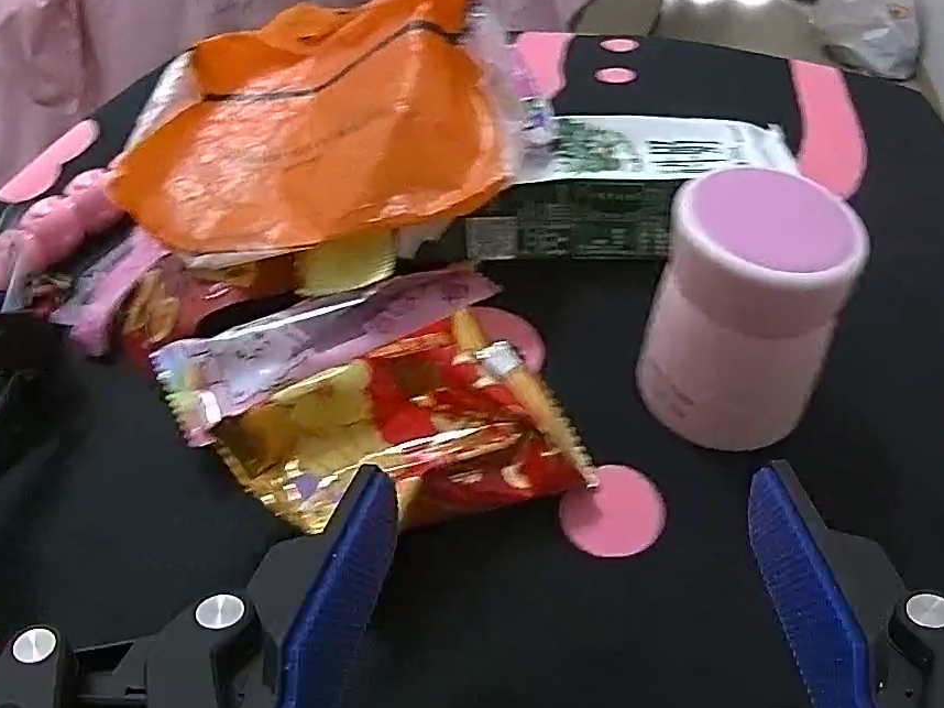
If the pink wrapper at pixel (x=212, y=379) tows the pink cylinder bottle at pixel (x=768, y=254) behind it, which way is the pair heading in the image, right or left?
left
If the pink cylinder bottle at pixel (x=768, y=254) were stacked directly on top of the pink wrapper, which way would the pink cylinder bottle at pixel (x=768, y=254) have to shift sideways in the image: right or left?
left
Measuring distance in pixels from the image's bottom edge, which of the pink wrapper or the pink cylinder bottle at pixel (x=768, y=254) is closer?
the pink wrapper
